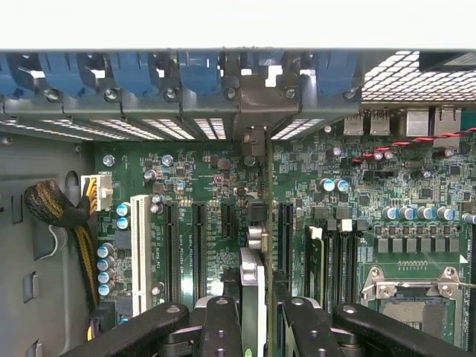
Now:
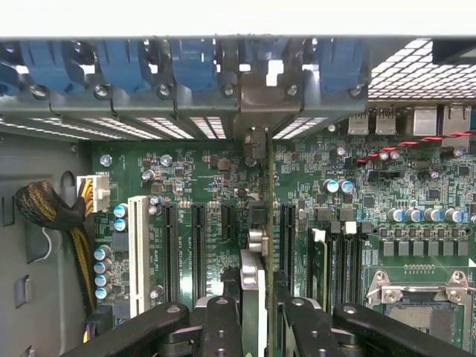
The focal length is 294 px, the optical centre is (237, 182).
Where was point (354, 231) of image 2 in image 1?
[350, 229]
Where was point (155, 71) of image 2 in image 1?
[162, 76]
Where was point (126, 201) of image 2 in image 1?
[128, 200]
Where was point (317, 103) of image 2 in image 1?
[314, 106]
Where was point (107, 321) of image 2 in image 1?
[110, 317]
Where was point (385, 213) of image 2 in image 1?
[380, 211]
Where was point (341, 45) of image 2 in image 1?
[335, 53]
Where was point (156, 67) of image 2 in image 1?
[163, 71]
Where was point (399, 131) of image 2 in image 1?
[392, 132]
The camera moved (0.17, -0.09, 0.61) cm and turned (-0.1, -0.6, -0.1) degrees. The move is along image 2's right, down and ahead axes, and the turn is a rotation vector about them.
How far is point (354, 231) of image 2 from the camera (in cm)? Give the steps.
In image 1: (350, 229)
Lens distortion: small
Without the rotation = (350, 229) rotated by (0.1, 0.6, 0.1) degrees = (353, 229)
Parallax in y = 229 - 231 = -2 px, too small to triangulate
Depth: about 18.7 cm
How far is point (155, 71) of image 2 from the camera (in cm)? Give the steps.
In image 1: (162, 76)
Lens distortion: small
Without the rotation = (162, 76) rotated by (0.1, 0.6, 0.1) degrees = (165, 76)
Parallax in x = 165 - 155 = 10 px
Pixels from centre = 165 - 237 = -72 px
Depth = (focal length * move right - pixels from centre * move ahead) / parallax = (294 * 0.17 - (-72) * 0.61) / 10 = (49.98 - (-43.92)) / 10 = 93.9 / 10 = 9.4 cm
